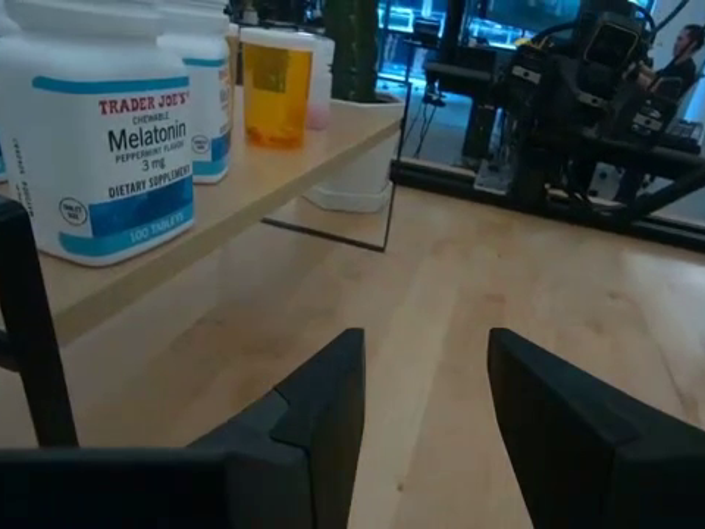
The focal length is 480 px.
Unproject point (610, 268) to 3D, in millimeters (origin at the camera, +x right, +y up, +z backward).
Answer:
(322, -4, -571)

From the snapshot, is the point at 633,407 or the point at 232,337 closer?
the point at 633,407

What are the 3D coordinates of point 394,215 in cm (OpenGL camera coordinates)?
(5.8, 6.7, -64.8)

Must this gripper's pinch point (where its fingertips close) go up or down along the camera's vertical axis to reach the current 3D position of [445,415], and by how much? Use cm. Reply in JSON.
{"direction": "down", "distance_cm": 8.3}

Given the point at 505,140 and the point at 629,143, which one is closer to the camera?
the point at 629,143

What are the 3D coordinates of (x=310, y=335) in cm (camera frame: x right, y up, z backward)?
(-3.3, -5.7, -38.7)

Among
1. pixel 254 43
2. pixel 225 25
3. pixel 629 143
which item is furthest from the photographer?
pixel 629 143

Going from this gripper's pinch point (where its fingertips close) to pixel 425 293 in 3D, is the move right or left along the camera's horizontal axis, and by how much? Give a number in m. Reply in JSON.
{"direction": "right", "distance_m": 0.055}

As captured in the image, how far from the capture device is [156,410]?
30.2 centimetres

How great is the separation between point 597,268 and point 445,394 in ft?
1.11

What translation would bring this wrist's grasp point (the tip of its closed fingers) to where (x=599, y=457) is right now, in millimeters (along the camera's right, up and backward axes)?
(14, -5, 50)

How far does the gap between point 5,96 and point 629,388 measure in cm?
41.7

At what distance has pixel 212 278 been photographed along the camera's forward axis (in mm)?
451

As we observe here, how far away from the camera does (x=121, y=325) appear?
0.37 meters

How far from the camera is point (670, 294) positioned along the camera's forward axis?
0.52 meters

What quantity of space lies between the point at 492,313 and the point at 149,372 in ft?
0.97

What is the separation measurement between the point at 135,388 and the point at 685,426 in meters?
0.32

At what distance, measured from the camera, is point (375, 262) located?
0.52 m

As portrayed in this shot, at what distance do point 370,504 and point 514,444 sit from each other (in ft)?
0.64

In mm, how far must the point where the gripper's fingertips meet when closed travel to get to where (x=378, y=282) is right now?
368

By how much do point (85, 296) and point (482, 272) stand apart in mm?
440

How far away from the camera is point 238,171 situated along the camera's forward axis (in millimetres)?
266

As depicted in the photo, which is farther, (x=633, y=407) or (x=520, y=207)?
(x=520, y=207)

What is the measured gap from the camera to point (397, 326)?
41.2 cm

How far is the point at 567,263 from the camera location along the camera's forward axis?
56.6 cm

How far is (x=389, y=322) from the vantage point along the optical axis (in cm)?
41.6

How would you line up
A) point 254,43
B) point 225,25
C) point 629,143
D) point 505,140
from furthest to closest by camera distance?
point 505,140
point 629,143
point 254,43
point 225,25
